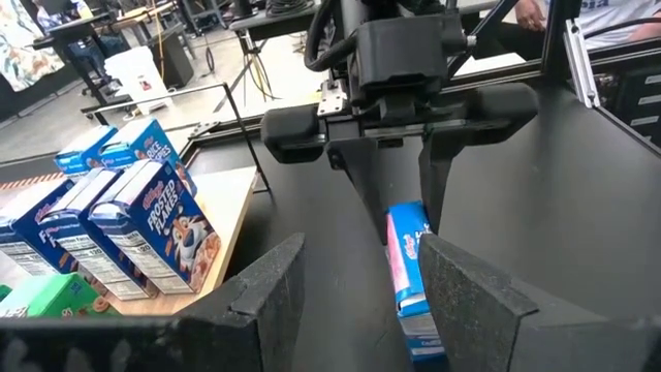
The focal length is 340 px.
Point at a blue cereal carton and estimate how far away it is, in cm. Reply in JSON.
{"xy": [148, 215], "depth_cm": 28.3}
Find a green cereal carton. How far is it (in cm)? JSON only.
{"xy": [49, 295], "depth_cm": 20.4}
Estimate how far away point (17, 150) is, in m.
3.45
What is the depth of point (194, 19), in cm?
495.5
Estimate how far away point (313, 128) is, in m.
0.22
